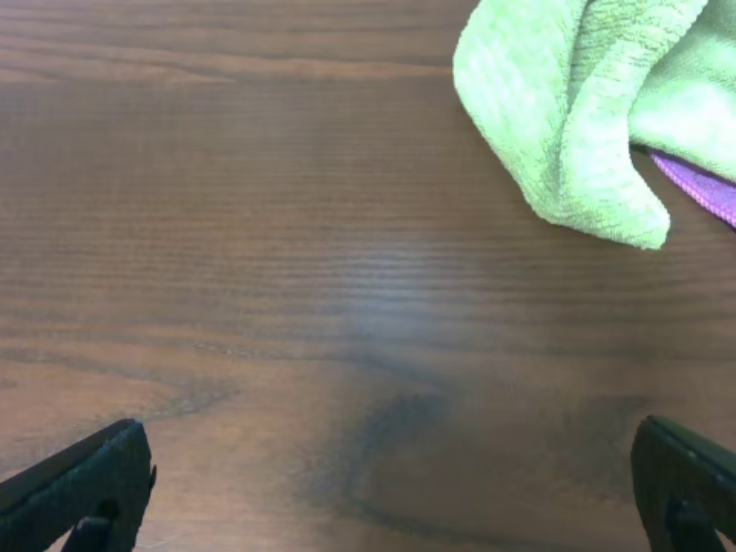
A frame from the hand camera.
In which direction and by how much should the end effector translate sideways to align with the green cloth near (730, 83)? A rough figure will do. 16 cm right
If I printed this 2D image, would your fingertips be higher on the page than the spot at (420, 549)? yes
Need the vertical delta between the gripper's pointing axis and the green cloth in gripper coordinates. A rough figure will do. 6 cm up
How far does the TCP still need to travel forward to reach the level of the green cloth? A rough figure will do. 17 cm
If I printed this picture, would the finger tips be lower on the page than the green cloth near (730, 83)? yes
